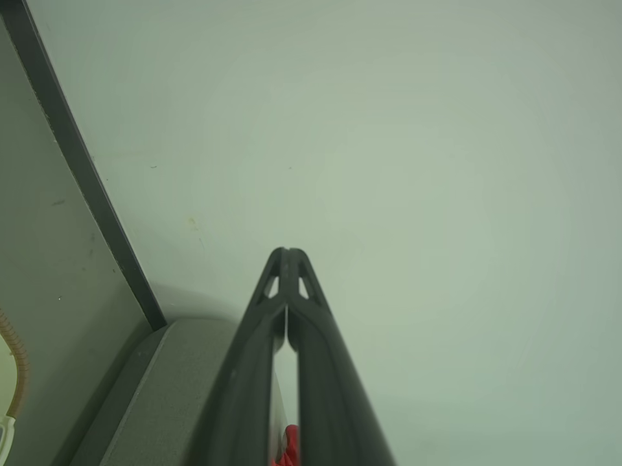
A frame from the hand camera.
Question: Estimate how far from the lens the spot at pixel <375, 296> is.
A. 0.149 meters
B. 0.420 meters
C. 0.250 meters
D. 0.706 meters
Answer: D. 0.706 meters

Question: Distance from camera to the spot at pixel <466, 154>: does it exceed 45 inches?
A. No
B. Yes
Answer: A. No

